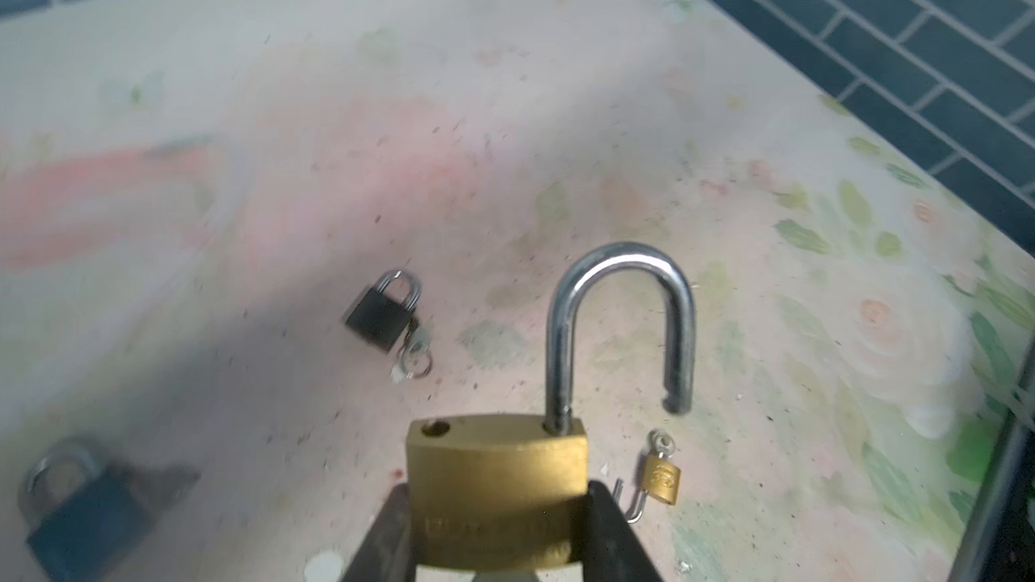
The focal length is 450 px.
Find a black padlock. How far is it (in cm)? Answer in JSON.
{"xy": [382, 316], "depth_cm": 28.2}
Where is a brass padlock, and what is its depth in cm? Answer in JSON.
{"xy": [497, 471], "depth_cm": 8.4}
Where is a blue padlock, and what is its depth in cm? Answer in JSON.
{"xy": [93, 527], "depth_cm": 20.9}
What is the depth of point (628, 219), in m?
0.367
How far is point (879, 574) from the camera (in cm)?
27.4
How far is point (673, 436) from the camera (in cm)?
29.1
